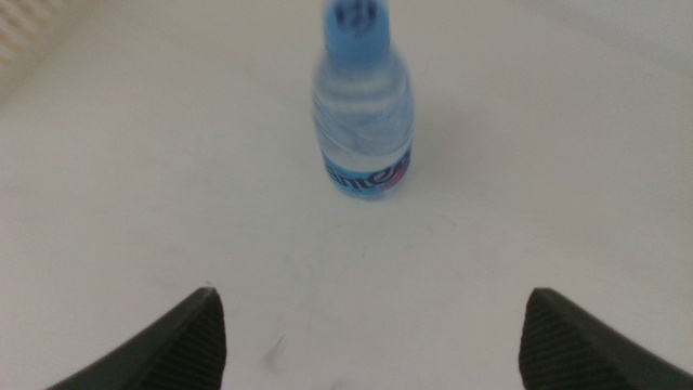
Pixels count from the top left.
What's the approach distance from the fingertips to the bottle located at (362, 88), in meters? around 0.161m
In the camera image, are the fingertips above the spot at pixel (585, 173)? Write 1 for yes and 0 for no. 0
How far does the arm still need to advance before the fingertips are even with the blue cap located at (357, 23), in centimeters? around 14.2cm
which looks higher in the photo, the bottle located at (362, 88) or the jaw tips the bottle located at (362, 88)
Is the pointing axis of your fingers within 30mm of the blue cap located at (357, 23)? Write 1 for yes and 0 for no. 0
